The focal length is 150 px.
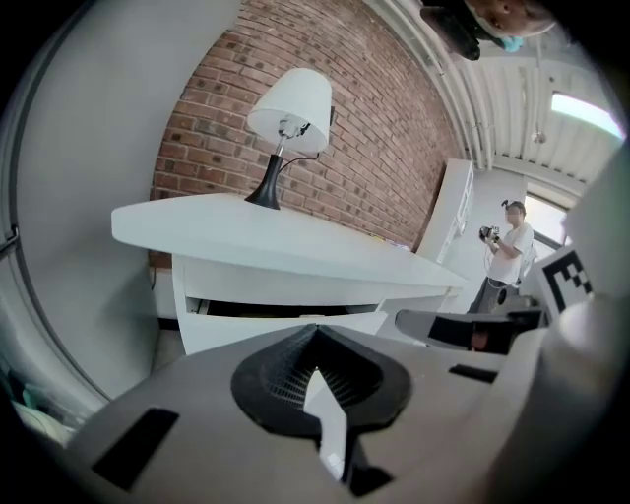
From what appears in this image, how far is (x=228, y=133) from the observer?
447mm

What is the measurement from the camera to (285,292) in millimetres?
168

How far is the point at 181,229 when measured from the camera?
6.7 centimetres

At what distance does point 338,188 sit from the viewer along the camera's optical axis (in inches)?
30.83

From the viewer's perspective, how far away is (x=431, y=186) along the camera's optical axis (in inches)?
49.61

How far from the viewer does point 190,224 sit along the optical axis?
0.258 ft

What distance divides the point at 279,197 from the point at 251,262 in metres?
0.64

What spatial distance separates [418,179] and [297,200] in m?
1.18

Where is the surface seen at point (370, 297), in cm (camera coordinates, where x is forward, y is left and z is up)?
(24.0, -9.7, -8.5)

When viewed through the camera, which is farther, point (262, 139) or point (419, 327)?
point (262, 139)

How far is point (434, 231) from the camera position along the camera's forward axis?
4.298 ft

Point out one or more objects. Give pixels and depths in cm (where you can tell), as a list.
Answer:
- brick wall (375, 128): 72.5 cm
- white shirt (509, 266)
- drawer (235, 330)
- white shade (289, 102)

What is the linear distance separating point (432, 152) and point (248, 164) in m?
1.66

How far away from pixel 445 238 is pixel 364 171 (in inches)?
45.62

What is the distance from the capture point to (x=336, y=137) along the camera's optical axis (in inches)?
25.76

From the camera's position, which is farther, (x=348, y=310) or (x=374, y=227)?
(x=374, y=227)

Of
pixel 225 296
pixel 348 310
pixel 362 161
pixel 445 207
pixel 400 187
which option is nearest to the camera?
pixel 225 296

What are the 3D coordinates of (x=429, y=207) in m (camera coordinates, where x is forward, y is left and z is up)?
(1.384, -1.298, 0.473)
